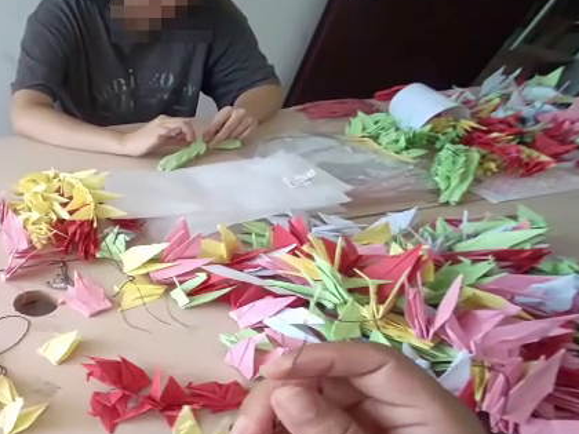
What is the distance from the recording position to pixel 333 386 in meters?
0.178

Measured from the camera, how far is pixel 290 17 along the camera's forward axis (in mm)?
2428

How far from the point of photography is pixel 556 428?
452 millimetres

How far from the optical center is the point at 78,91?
0.972 meters

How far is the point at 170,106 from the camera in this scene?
1102 mm

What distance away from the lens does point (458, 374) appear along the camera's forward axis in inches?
17.09

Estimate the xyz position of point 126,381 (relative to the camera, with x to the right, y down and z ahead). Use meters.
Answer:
(-0.124, 0.187, 0.352)

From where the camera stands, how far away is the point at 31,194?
57.1 cm

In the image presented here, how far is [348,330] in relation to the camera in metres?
0.482

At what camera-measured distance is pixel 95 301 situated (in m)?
0.446
